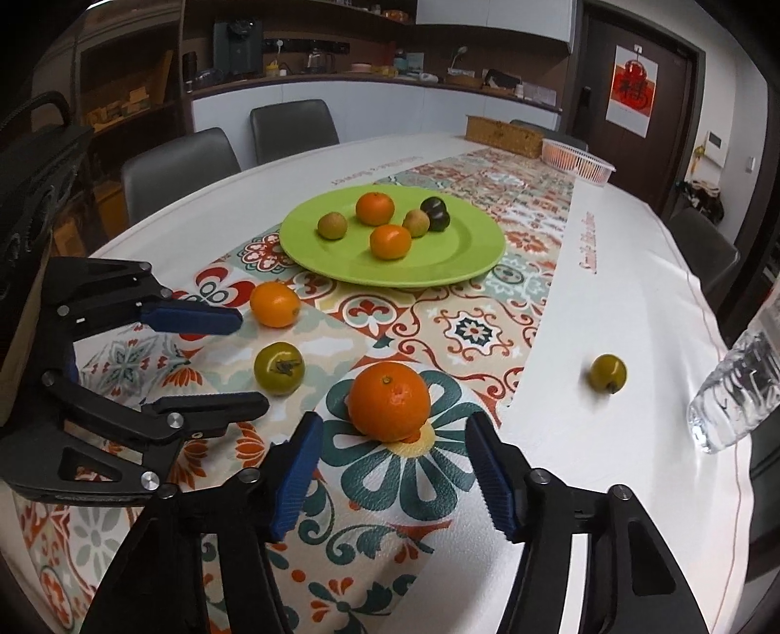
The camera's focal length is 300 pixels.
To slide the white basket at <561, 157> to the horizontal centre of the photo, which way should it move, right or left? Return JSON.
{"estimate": "left"}
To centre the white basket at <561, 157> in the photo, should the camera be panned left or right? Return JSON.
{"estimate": "right"}
